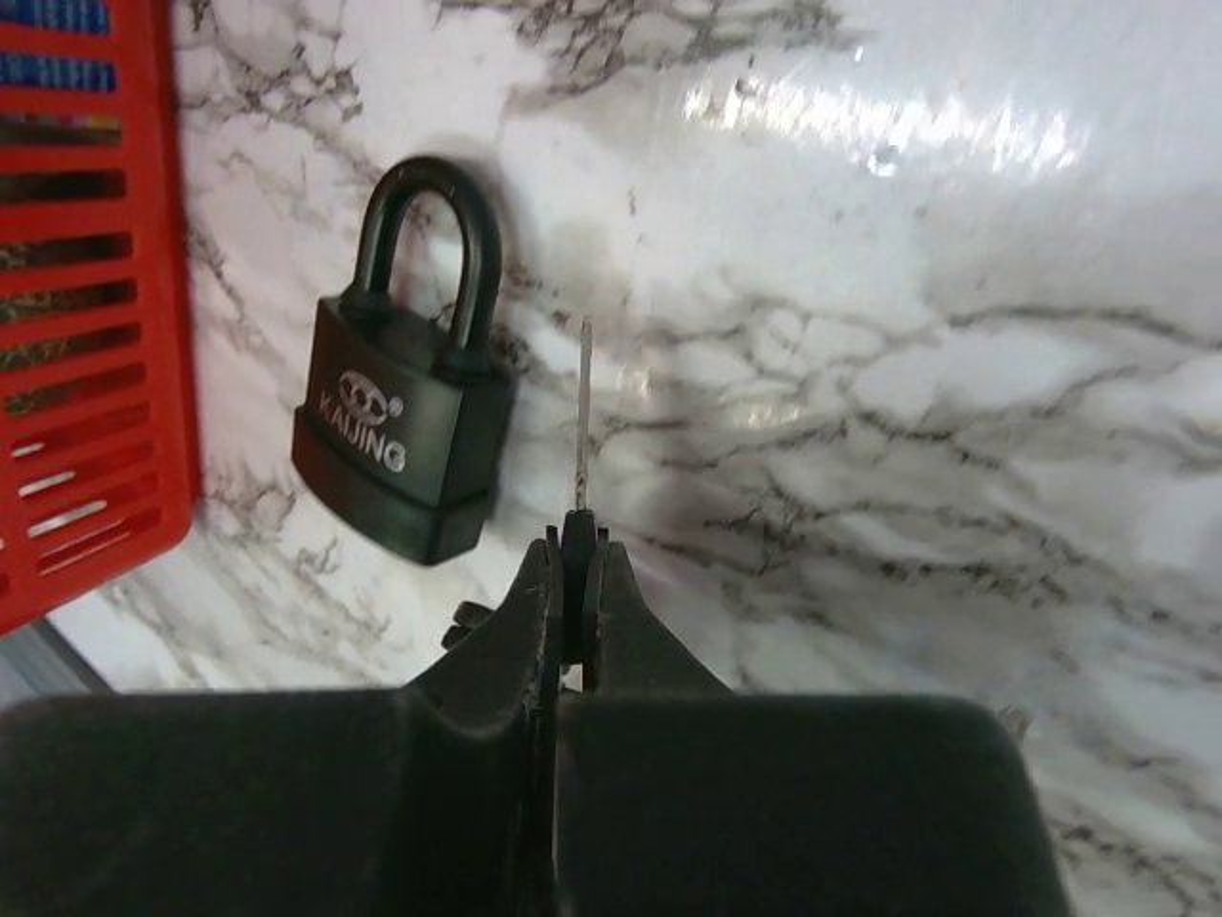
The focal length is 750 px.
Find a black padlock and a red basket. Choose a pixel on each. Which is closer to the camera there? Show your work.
Black padlock: at (401, 421), depth ≈ 16.8 cm
Red basket: at (100, 467), depth ≈ 24.9 cm
Depths: 16.8 < 24.9
Closer to the camera: black padlock
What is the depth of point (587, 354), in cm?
16.1
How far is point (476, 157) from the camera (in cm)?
16.6
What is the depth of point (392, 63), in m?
0.173
